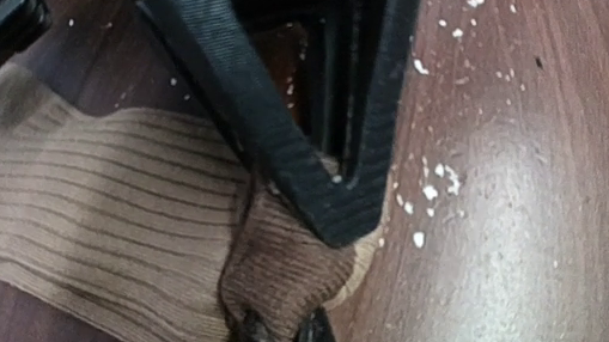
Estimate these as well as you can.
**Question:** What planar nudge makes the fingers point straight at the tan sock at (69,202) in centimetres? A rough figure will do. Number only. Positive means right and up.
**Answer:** (-8, +1)

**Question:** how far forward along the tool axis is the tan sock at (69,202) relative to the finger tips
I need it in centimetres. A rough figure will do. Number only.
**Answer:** 4

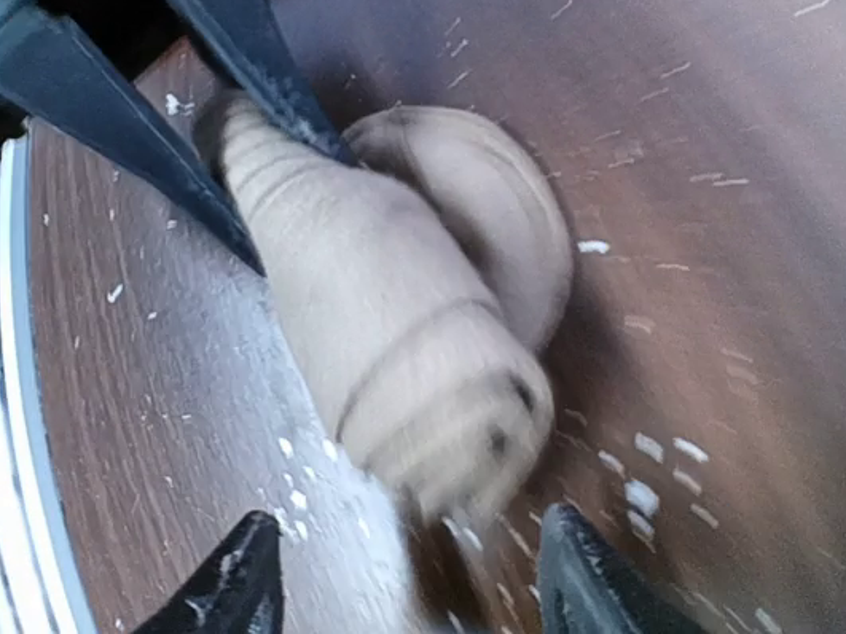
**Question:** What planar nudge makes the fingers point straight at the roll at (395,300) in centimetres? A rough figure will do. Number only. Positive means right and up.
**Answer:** (+0, +4)

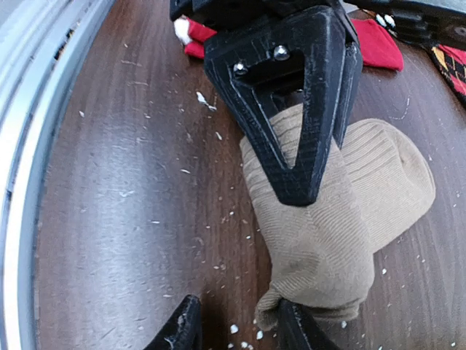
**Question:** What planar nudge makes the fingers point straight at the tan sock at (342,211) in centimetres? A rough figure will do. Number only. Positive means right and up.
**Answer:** (+4, +3)

